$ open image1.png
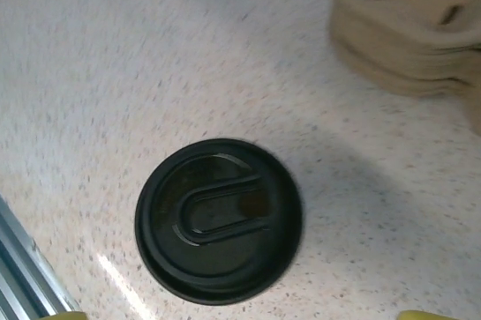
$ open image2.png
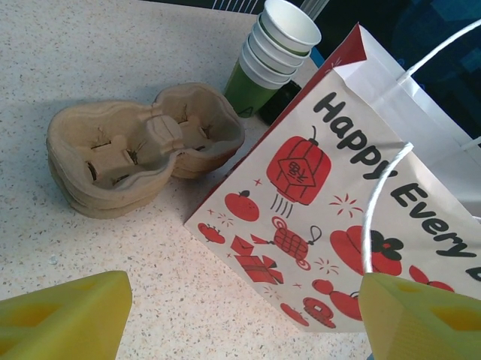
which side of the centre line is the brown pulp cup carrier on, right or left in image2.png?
Left.
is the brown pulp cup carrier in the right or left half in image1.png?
Right.
